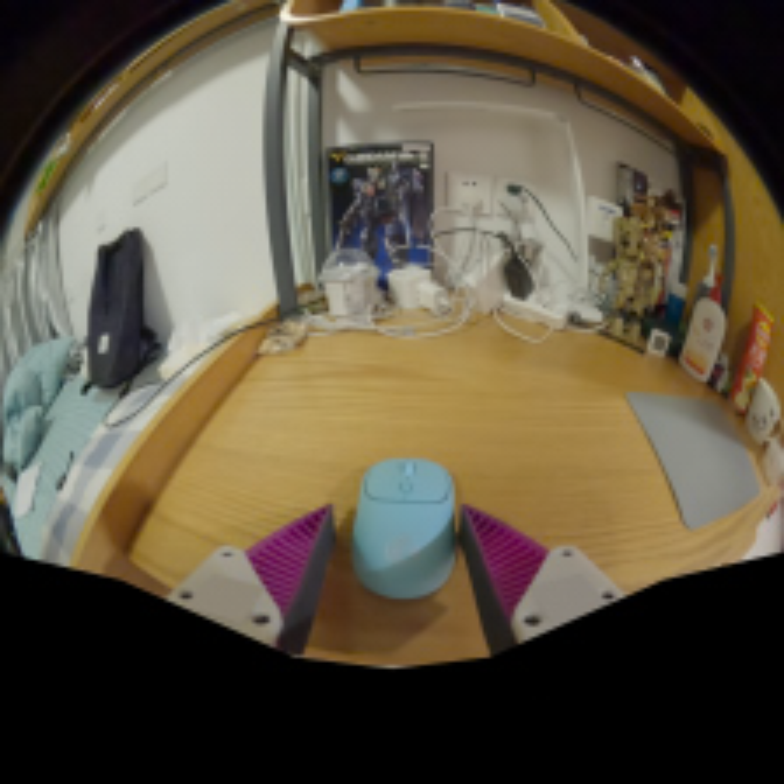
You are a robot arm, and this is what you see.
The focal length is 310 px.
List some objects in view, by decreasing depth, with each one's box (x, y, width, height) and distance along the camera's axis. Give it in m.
1. white wall socket: [448, 172, 46, 42], 0.492 m
2. white wall socket: [494, 178, 34, 42], 0.491 m
3. white power adapter: [388, 266, 42, 42], 0.489 m
4. white power strip: [500, 294, 67, 35], 0.474 m
5. white power adapter: [416, 280, 36, 35], 0.469 m
6. Gundam model box: [326, 140, 108, 144], 0.454 m
7. white power adapter: [466, 252, 42, 63], 0.448 m

